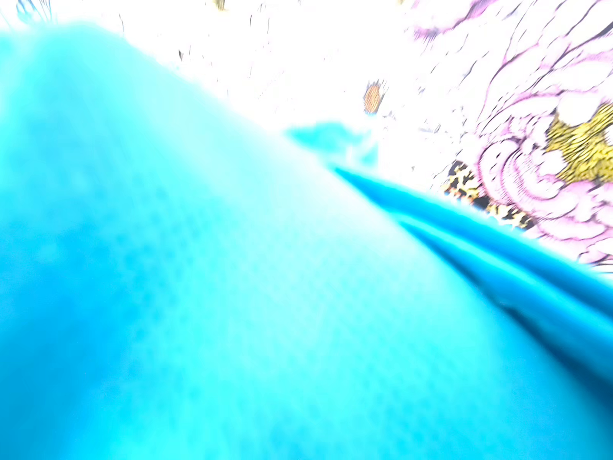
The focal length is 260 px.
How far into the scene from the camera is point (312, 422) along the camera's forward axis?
0.178 feet

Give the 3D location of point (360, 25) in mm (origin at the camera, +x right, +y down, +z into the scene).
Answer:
(99, -348, 485)

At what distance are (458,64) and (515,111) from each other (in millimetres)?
106

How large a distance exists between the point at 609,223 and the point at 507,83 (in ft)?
0.726

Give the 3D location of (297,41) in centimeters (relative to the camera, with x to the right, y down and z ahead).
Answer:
(-2.1, -39.8, 60.5)

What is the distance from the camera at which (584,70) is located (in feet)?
1.009

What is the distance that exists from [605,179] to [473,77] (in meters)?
0.211

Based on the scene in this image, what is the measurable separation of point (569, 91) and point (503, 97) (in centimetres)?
6.9

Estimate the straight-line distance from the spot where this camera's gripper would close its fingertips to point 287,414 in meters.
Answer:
0.042

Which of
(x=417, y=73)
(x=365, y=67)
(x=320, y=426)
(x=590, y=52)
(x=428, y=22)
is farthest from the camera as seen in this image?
(x=365, y=67)

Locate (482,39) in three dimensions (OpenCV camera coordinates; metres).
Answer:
(0.244, -0.246, 0.366)

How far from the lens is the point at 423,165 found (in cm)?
50.5

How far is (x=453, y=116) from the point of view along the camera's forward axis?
16.97 inches

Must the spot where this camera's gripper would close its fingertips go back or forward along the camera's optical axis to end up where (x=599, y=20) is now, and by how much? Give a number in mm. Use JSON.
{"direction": "forward", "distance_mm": 196}

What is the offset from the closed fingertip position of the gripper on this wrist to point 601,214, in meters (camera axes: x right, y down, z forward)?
(0.395, -0.075, 0.250)

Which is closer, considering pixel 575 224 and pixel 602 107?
pixel 602 107

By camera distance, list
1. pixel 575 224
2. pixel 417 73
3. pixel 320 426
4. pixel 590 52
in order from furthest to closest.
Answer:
pixel 417 73
pixel 575 224
pixel 590 52
pixel 320 426

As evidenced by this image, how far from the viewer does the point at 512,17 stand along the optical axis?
1.103 feet

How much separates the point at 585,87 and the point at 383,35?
29.5cm

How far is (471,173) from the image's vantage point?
0.447 meters

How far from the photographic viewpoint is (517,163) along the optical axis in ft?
1.279

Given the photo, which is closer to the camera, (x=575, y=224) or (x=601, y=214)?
(x=601, y=214)

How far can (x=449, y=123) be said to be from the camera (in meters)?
0.441

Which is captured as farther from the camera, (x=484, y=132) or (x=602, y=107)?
(x=484, y=132)

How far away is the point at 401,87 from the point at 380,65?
5.7 centimetres

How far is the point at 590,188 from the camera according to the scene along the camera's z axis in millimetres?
340
